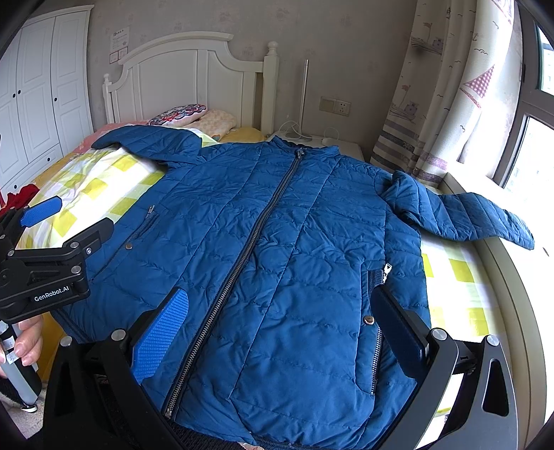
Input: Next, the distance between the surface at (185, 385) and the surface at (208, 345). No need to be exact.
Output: 5 centimetres
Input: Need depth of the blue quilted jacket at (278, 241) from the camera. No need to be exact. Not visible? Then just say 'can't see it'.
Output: 32 centimetres
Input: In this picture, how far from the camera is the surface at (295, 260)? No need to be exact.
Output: 29 centimetres
